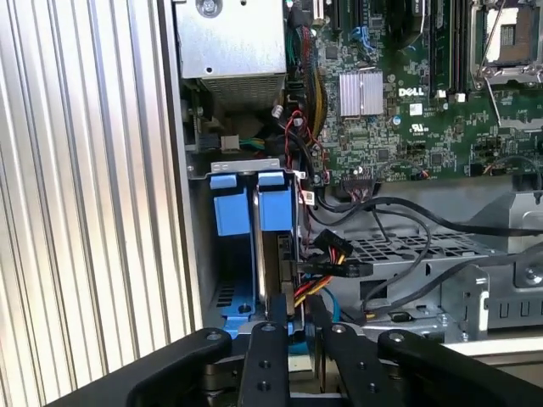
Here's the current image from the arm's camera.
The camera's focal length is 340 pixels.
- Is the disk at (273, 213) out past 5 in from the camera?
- yes
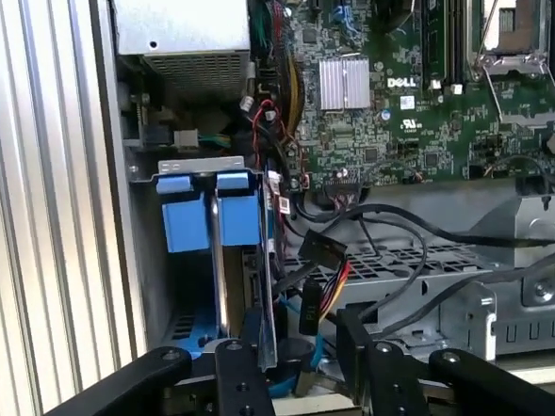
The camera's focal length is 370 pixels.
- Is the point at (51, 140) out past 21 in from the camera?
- no
